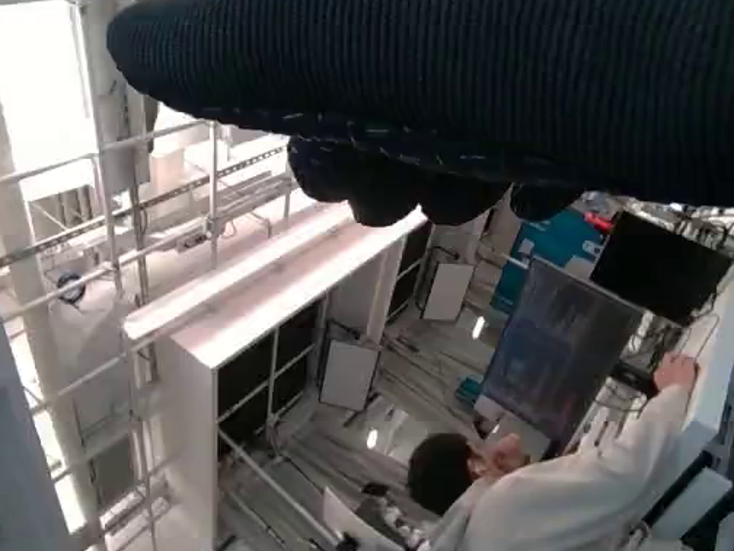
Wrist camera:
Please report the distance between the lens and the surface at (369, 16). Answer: 6.6 centimeters.
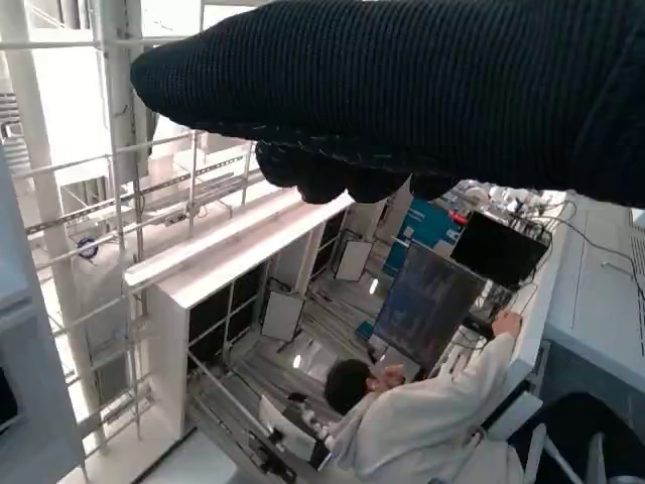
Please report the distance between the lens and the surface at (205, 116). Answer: 8.1 centimeters.
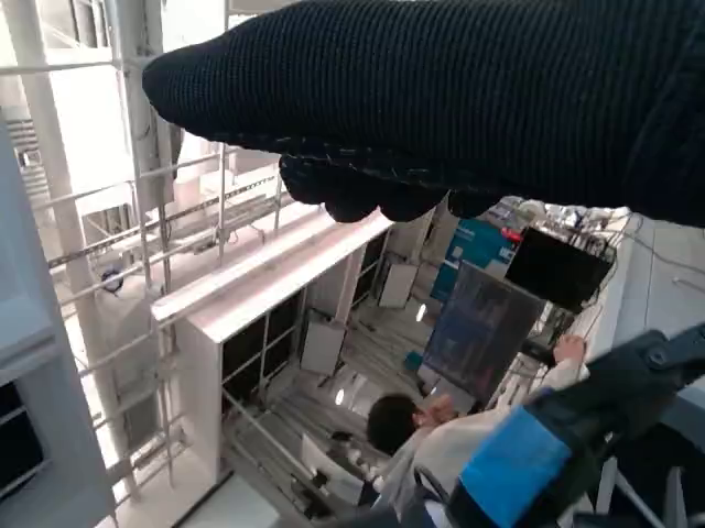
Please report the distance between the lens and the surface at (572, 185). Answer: 5.8 centimeters.
